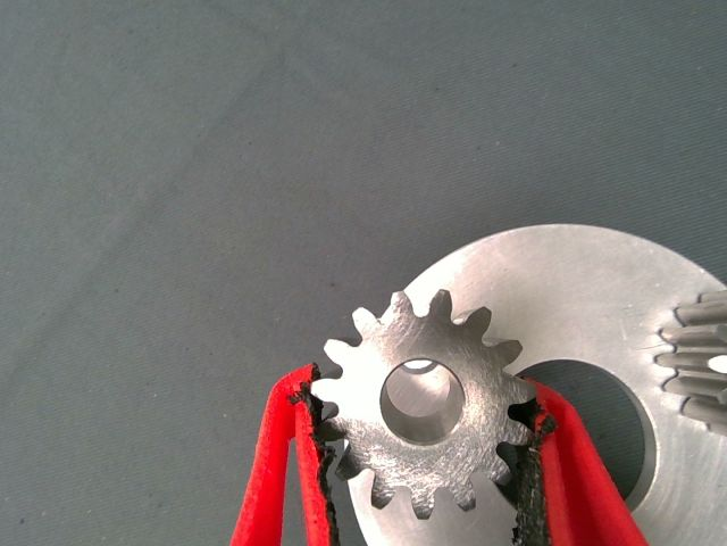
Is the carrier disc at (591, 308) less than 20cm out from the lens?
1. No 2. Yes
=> 2
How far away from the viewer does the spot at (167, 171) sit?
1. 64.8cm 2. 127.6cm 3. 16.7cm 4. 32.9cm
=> 3
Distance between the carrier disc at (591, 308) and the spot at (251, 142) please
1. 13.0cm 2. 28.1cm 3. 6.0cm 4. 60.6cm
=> 1
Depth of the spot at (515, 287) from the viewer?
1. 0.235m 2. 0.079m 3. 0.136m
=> 3
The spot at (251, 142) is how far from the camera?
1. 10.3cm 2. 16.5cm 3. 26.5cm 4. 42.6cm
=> 2
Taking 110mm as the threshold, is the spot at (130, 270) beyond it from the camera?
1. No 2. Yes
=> 2
